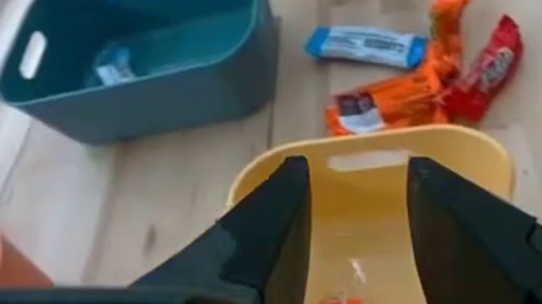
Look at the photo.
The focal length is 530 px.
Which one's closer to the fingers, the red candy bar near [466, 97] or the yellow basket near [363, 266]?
The yellow basket.

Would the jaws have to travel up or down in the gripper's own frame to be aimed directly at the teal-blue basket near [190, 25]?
Down.

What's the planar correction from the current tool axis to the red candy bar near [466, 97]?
Right by 0.091 m and down by 0.069 m.

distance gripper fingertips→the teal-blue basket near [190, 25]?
About 0.395 m.

